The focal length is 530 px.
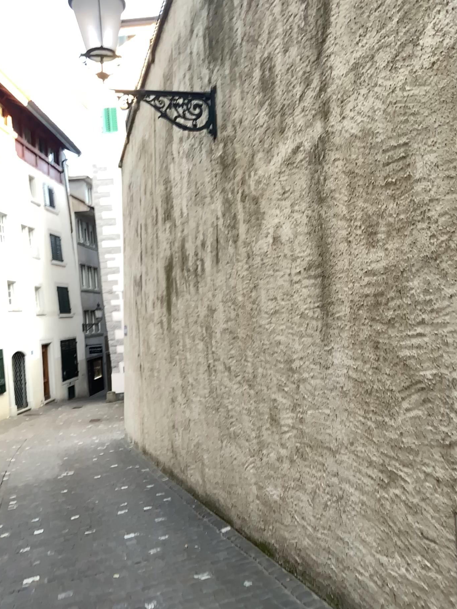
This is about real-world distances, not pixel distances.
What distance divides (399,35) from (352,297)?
3.60 feet

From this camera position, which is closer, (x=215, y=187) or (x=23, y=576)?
(x=23, y=576)

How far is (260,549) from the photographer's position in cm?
400

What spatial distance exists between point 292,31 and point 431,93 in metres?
1.47

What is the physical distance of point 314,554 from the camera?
3.02 m

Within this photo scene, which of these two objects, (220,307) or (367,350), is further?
(220,307)

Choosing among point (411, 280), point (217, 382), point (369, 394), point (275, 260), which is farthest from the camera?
point (217, 382)

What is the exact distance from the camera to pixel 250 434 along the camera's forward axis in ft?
13.2

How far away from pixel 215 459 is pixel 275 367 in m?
1.91

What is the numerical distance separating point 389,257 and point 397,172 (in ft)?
1.11

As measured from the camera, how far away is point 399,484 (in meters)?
2.18

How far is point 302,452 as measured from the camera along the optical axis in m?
3.11

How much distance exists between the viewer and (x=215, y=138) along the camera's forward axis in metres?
4.66

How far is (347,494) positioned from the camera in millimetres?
2614

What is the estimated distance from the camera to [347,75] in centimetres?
247

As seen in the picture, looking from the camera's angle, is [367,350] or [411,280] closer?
[411,280]

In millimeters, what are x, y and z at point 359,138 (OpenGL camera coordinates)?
(587, 745, -2375)

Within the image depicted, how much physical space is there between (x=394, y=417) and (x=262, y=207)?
1.80m

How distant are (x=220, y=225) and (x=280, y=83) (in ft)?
5.04

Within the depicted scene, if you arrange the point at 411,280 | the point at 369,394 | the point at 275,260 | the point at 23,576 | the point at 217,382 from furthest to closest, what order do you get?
the point at 217,382 → the point at 23,576 → the point at 275,260 → the point at 369,394 → the point at 411,280

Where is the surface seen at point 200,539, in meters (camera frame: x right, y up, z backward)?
(-0.23, -1.92, -4.36)

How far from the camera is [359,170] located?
238cm

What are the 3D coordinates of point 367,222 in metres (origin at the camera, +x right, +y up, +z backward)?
(0.61, 0.36, -2.33)
